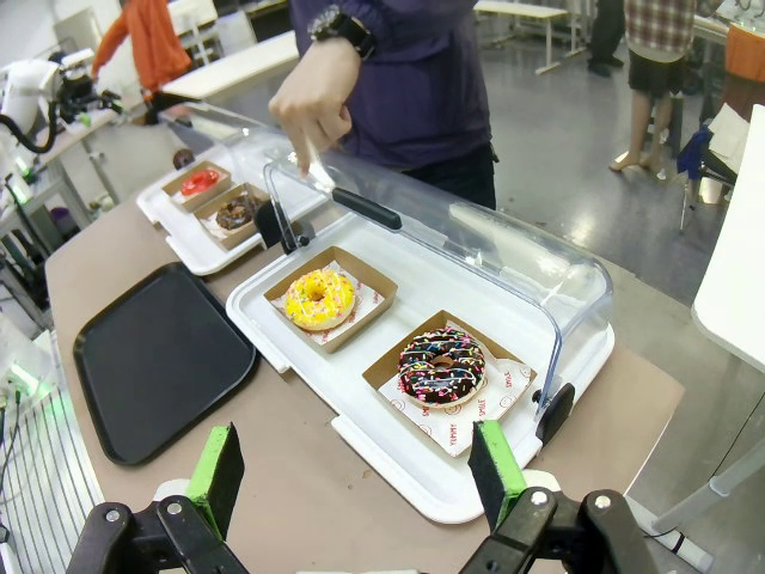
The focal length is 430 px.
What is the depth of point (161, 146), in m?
2.919
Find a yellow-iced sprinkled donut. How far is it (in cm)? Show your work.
Location: (319, 299)
Edges: (285, 300), (354, 300)
Span in the image = 354 − 285 = 69 px
Real span ≈ 9.2 cm
Depth = focal length × real span / span in the image = 430 × 9.2 / 69 = 57.3 cm
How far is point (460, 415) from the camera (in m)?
0.418
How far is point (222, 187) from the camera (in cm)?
86.0
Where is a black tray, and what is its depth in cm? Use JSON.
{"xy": [160, 355], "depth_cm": 58.0}
